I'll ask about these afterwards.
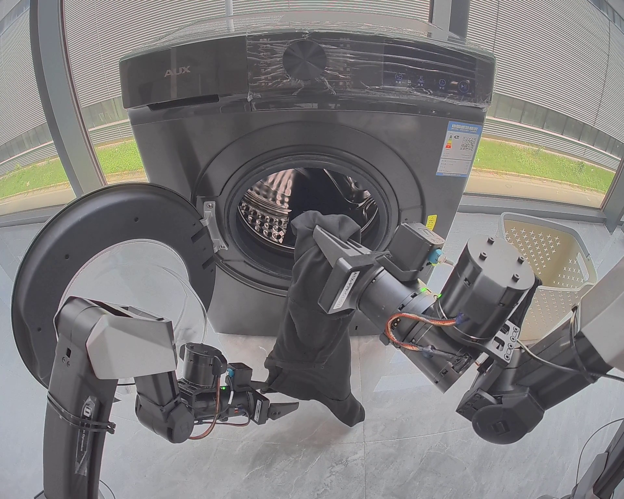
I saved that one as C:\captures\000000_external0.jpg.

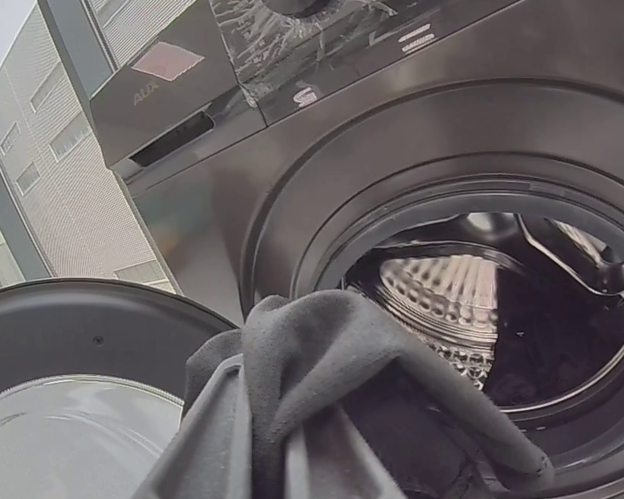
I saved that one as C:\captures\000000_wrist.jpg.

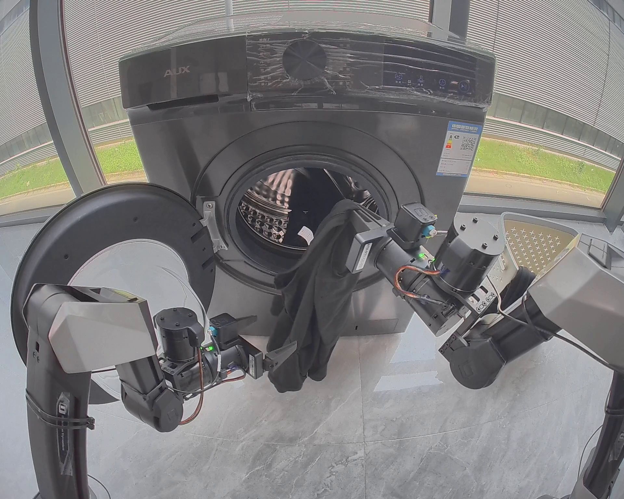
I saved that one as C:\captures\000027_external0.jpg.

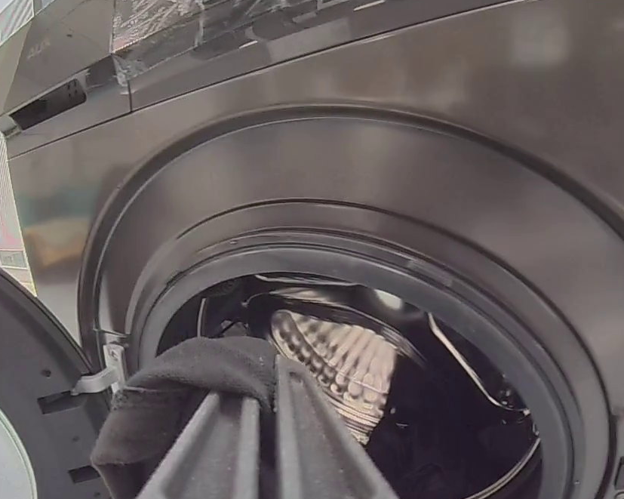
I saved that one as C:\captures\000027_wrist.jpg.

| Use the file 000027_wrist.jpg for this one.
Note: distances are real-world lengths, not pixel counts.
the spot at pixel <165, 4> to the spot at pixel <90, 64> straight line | 8cm |
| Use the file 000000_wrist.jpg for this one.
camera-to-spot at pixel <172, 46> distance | 29cm |
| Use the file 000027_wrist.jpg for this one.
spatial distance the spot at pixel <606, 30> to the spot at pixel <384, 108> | 10cm |
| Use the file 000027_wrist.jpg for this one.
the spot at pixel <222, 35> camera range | 18cm |
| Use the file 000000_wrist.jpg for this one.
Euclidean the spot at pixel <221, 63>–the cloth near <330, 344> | 25cm |
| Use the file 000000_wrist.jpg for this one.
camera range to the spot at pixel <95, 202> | 157cm |
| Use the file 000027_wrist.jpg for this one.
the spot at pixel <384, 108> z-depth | 17cm |
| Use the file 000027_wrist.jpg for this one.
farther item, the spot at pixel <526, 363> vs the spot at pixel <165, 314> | The spot at pixel <165, 314> |
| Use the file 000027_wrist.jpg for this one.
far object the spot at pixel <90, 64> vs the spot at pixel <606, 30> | The spot at pixel <90, 64> |
